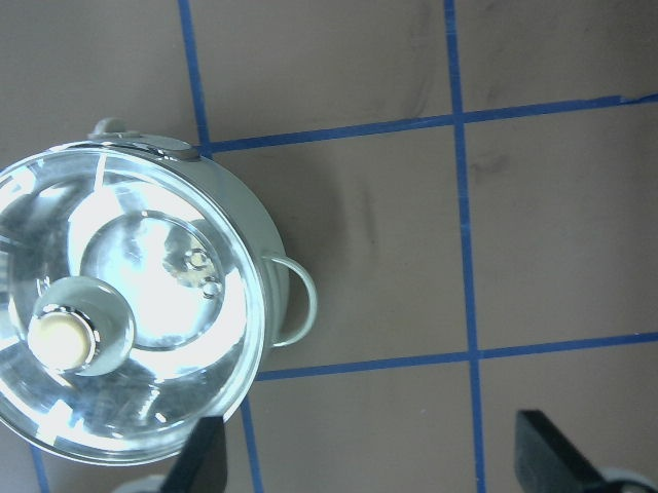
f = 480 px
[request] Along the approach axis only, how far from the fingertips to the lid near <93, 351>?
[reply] 133 mm.
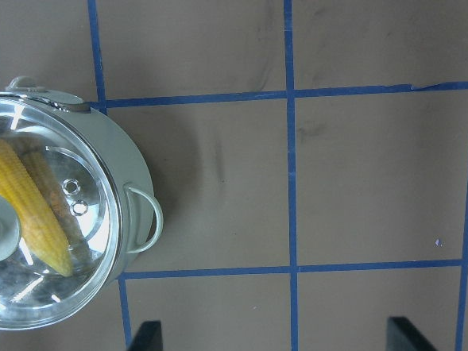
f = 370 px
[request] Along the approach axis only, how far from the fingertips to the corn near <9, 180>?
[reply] 250 mm.
